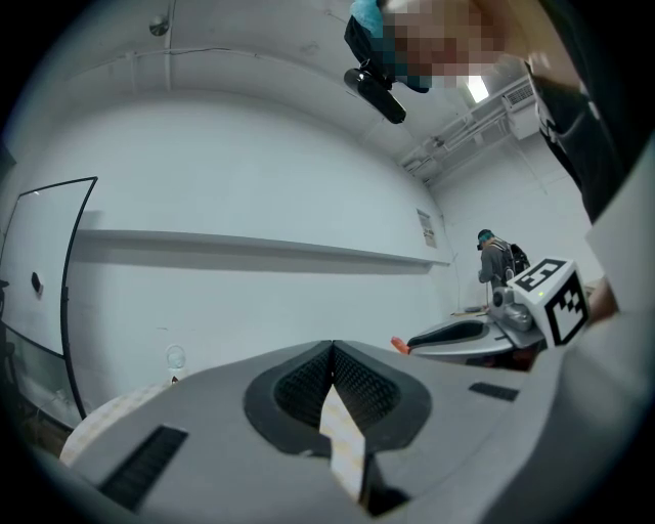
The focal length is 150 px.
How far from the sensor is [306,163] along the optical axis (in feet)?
3.43

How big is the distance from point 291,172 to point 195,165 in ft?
2.00

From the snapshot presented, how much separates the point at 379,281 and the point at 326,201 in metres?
0.78

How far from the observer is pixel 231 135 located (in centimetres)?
80.0

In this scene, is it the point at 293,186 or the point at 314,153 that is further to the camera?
the point at 314,153

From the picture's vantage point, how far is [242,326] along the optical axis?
742 mm

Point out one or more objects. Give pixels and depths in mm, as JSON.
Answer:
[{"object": "shrimp", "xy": [399, 347], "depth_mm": 150}]

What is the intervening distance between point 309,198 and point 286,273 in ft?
1.70

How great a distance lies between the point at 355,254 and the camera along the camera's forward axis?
3.761 feet

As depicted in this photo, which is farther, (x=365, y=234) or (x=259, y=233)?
(x=365, y=234)

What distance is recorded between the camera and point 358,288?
1.16 meters

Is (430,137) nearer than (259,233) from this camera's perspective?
No

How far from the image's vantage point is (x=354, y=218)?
1130 millimetres

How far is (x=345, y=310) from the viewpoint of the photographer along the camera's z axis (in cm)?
106.0

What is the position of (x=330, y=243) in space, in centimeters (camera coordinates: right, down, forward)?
(1.4, -12.5, 96.9)

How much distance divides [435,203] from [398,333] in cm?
217.0

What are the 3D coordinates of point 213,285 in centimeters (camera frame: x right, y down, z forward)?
(-61.9, 12.0, 72.3)

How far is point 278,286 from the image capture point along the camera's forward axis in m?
0.89
